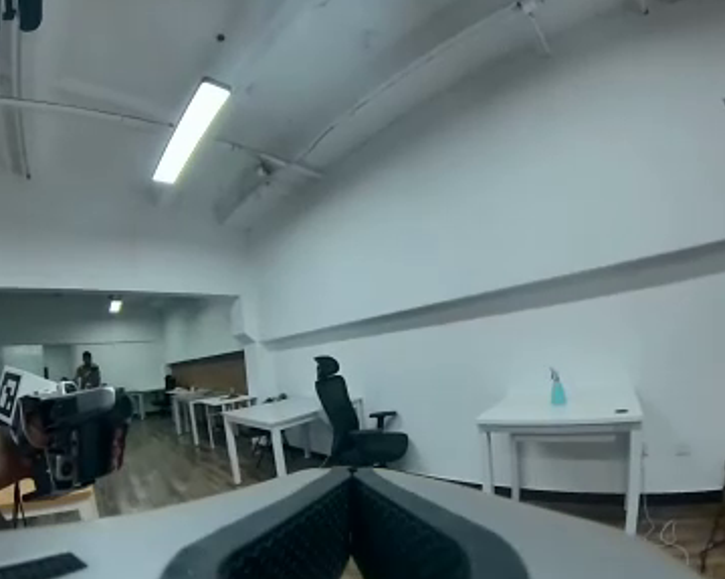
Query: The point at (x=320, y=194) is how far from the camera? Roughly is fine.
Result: Approx. 312 centimeters.
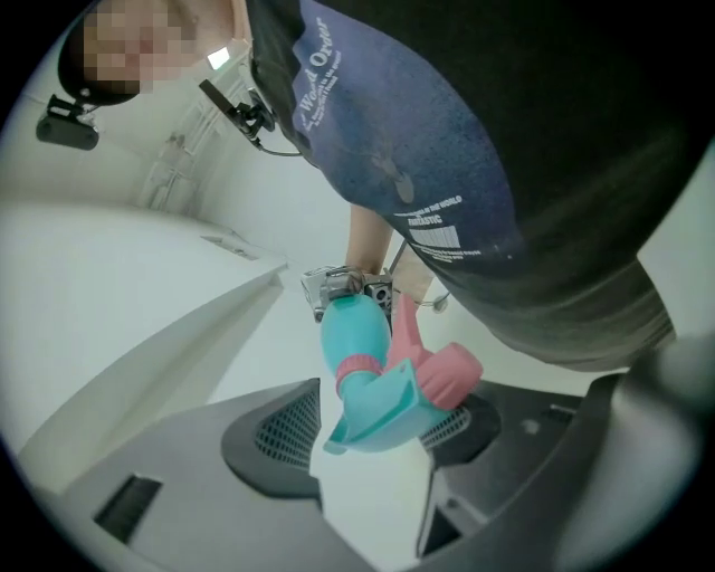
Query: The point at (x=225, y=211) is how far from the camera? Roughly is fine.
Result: Approx. 178 centimeters.
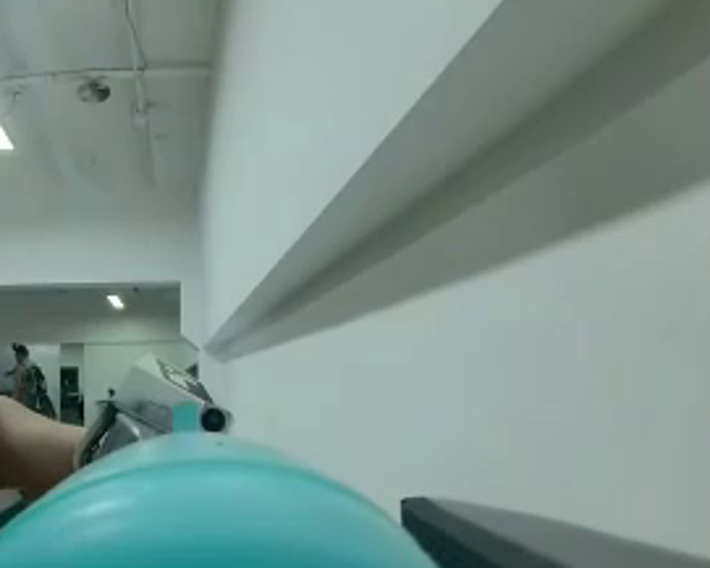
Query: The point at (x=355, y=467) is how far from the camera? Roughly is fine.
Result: Approx. 91 centimeters.
